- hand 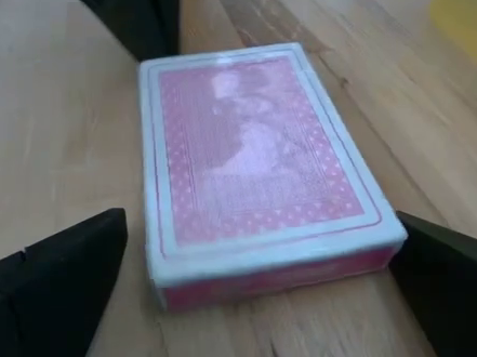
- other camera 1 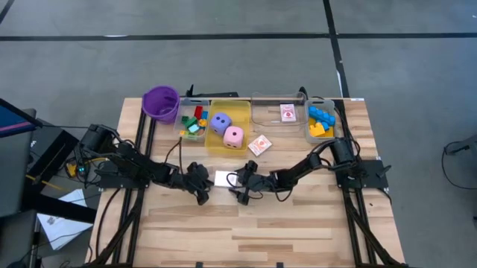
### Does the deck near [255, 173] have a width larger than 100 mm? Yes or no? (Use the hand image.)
No.

